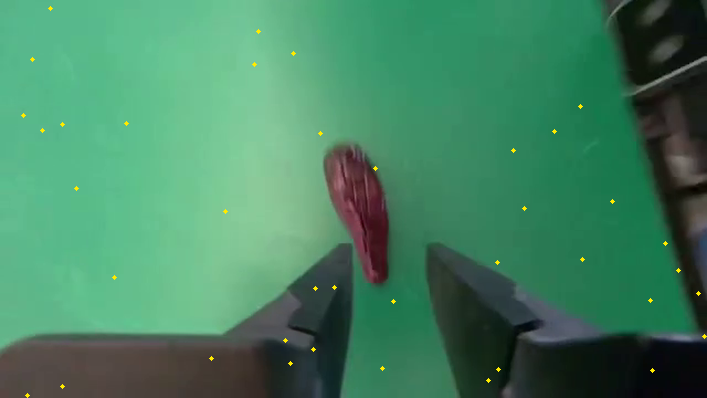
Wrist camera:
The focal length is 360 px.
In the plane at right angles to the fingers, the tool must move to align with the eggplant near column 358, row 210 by 9 mm to the left and 1 mm up.
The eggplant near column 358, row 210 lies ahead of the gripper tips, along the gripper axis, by 44 mm.
